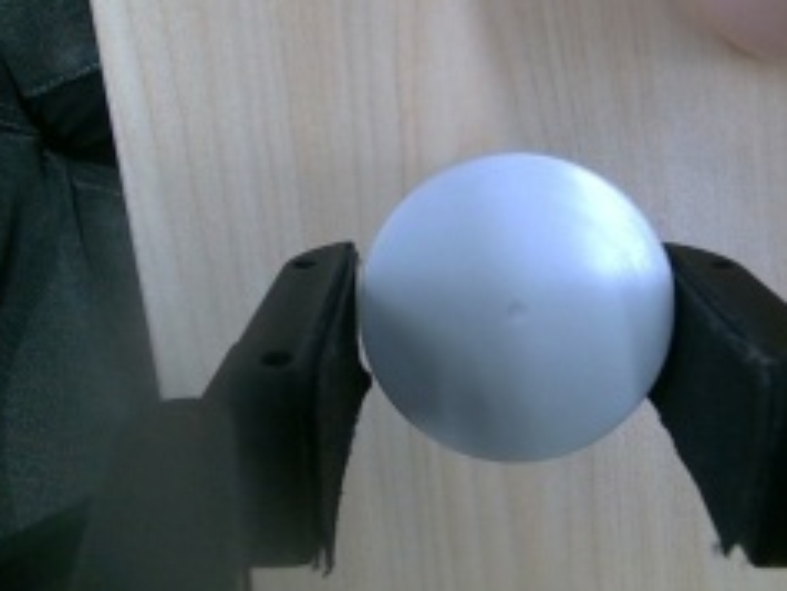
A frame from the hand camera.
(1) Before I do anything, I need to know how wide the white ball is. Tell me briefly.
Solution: Edge to edge, the white ball spans 3.9 cm.
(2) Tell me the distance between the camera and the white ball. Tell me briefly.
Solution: The white ball sits 8.8 cm from the camera.
